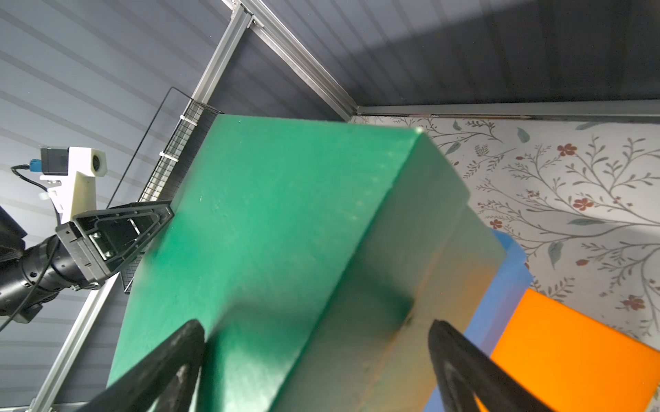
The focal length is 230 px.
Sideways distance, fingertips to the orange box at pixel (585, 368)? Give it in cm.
Right: 19.6 centimeters.
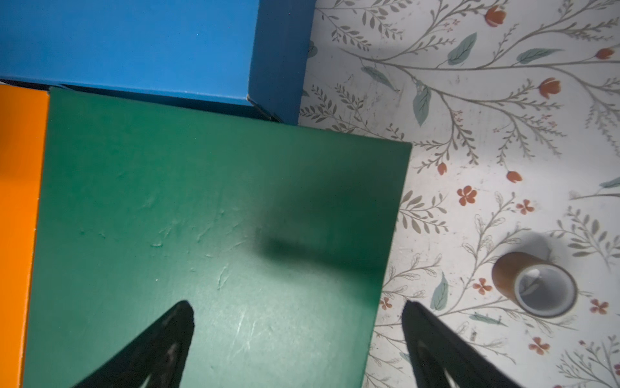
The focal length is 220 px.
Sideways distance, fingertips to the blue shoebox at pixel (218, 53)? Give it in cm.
Left: 5.0 centimeters.
